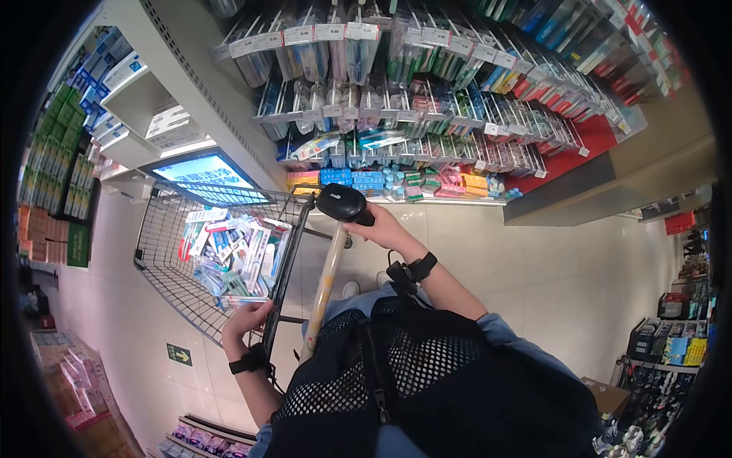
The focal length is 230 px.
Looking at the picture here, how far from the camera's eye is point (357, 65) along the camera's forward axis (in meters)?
0.51

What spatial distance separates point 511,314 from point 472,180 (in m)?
1.15

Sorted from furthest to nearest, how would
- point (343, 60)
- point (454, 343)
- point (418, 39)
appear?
1. point (343, 60)
2. point (418, 39)
3. point (454, 343)

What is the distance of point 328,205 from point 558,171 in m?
1.24

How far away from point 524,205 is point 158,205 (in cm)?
206.7

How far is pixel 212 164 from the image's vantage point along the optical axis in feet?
2.45

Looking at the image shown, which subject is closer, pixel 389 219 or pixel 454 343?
pixel 454 343

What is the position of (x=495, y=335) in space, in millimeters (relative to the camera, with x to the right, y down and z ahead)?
(198, 159, 310)

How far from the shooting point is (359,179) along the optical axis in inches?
48.76

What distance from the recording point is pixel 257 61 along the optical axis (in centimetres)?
49.1

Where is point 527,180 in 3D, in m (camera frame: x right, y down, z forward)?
(0.987, -0.347, 1.211)

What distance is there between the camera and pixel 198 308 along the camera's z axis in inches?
23.10

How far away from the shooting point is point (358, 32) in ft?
1.07

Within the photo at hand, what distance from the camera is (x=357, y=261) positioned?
1.38 meters

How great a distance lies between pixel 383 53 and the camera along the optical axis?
604 millimetres

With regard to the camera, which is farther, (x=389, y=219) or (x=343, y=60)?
(x=343, y=60)

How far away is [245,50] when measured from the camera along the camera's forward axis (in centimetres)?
32.5

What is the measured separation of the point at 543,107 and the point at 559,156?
0.34 metres

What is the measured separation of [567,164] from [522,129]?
49.9 centimetres

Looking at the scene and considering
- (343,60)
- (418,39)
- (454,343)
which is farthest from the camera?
(343,60)

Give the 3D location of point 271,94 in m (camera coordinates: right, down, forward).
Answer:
(-0.352, -0.500, 0.667)

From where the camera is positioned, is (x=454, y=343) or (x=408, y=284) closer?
(x=454, y=343)

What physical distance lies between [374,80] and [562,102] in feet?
2.52
